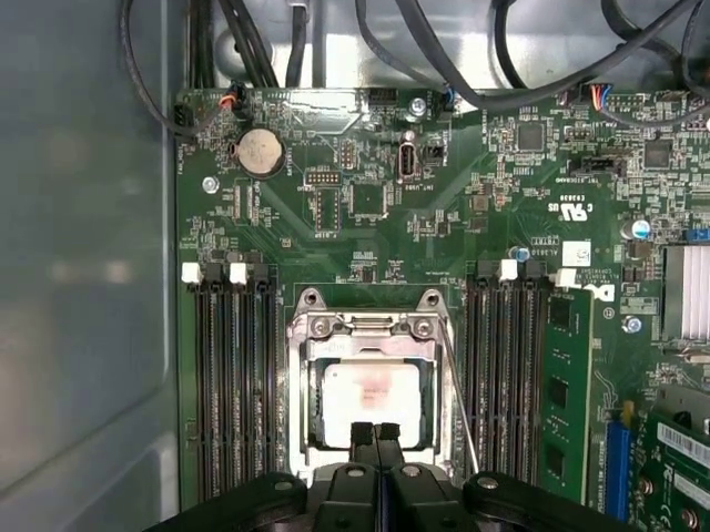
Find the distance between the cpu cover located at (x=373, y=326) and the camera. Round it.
Somewhere near 20 cm.

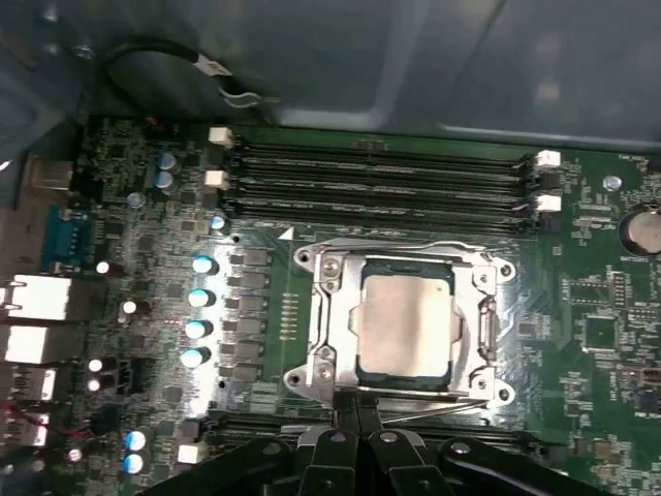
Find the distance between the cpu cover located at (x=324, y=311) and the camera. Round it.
Somewhere near 18 cm.

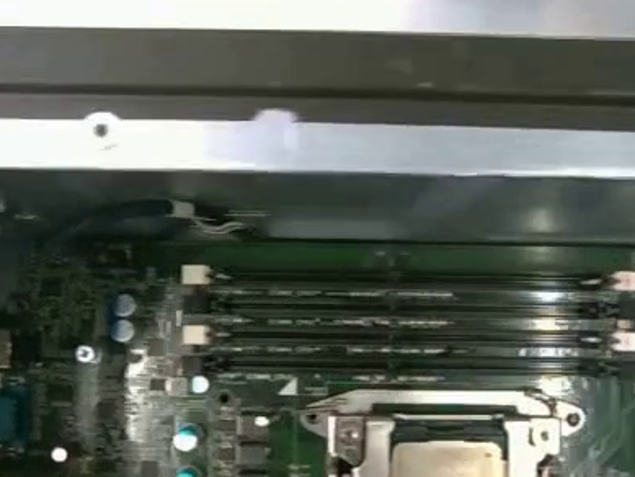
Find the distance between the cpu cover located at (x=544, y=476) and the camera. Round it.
Somewhere near 22 cm.

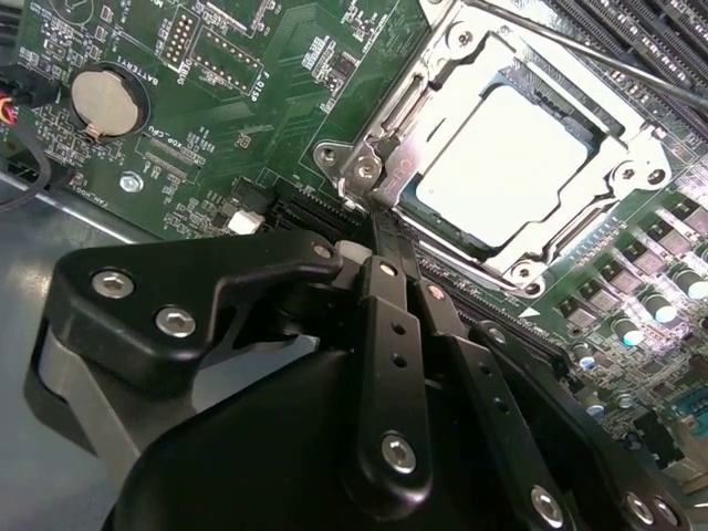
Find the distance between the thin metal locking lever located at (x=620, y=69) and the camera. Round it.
Somewhere near 13 cm.

